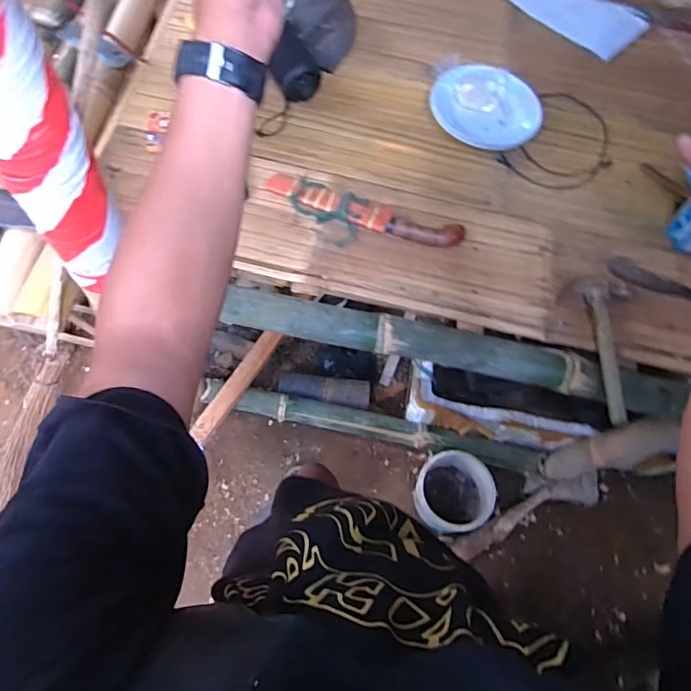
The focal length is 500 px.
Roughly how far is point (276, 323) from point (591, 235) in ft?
2.157

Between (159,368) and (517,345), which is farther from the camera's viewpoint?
(517,345)

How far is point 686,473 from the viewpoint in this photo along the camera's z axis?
42.8cm

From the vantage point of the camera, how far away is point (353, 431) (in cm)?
142.7

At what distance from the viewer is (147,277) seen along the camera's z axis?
339 mm

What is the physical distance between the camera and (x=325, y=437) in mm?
1529

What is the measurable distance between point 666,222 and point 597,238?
16.3cm

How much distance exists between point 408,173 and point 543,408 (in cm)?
81.3

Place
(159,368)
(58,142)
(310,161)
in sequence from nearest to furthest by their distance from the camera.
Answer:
(159,368) → (58,142) → (310,161)

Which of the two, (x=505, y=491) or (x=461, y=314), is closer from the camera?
(x=461, y=314)

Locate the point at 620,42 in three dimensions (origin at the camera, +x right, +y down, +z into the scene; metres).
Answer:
(0.701, -0.775, 1.280)

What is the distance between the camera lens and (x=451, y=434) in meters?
1.417

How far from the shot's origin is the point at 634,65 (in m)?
1.230

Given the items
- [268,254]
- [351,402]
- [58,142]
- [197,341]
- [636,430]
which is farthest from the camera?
[351,402]

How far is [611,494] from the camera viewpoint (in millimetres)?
1515

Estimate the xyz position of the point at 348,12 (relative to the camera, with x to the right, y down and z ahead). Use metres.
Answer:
(0.006, -0.710, 1.049)

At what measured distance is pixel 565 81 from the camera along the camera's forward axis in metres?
1.219

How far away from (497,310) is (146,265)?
71.2cm

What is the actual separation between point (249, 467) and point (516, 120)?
1128 mm

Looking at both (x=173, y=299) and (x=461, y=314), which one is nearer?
(x=173, y=299)

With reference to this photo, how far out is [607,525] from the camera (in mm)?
1486

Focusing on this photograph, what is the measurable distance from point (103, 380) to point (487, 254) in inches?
31.12

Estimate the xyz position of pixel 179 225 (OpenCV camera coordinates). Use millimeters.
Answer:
(-117, -84, 346)
